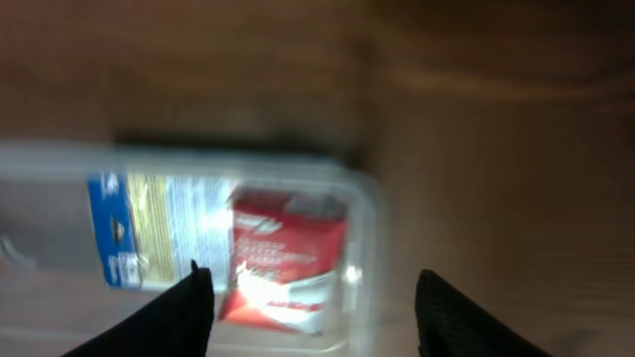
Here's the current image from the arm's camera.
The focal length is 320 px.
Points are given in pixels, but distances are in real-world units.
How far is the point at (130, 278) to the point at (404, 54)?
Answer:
255 millimetres
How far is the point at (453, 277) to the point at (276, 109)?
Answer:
194 millimetres
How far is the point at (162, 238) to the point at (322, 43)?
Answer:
175 millimetres
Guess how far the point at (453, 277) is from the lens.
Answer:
261 millimetres
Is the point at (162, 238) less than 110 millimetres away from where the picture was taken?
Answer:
No
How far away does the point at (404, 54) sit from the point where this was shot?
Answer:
218 millimetres
